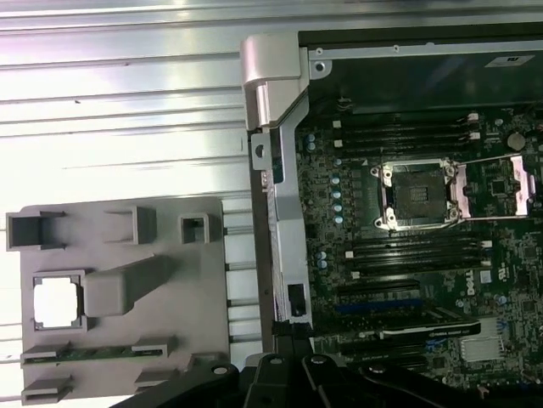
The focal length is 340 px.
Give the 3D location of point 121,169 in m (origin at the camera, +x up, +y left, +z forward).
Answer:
(0.043, 0.166, 0.371)

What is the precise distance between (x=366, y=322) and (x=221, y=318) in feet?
0.508

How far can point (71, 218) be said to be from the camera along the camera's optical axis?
36.1 cm

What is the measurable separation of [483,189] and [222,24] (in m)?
0.348

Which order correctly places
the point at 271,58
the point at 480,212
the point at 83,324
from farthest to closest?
the point at 480,212 > the point at 83,324 > the point at 271,58

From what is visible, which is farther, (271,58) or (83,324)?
(83,324)

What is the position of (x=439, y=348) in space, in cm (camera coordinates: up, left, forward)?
(-15.2, -18.1, 35.8)

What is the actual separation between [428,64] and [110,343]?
397mm

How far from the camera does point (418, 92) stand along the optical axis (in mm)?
311

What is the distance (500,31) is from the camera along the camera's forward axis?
0.715ft

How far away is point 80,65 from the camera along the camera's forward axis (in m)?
0.374

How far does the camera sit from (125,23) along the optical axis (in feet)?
1.241

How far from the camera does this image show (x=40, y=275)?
345 millimetres

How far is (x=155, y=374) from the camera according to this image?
0.351 metres

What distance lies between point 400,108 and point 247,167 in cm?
17.7

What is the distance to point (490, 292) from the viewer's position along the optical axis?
364 mm

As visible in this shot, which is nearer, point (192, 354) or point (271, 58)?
point (271, 58)

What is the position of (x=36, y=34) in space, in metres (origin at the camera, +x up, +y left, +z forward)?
(0.195, 0.264, 0.373)

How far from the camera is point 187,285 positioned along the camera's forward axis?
364 mm

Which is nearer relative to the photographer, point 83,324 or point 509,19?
point 83,324

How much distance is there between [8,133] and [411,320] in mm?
463

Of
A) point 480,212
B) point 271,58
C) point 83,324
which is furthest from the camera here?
point 480,212

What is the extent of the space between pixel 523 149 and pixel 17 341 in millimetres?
597
